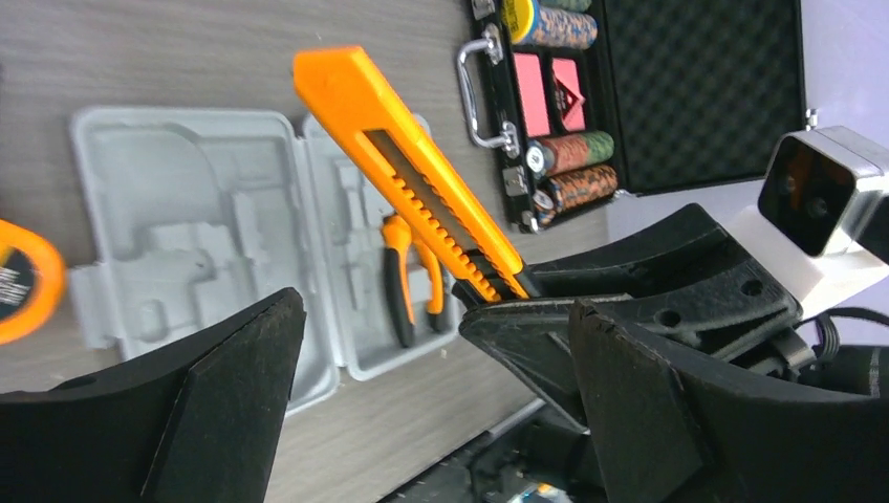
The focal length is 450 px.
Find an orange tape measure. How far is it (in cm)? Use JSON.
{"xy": [31, 264], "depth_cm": 21.7}
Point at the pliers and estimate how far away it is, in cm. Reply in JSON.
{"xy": [399, 238], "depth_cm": 36.5}
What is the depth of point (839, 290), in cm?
17.8
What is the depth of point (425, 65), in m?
0.422
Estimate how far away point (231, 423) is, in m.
0.099
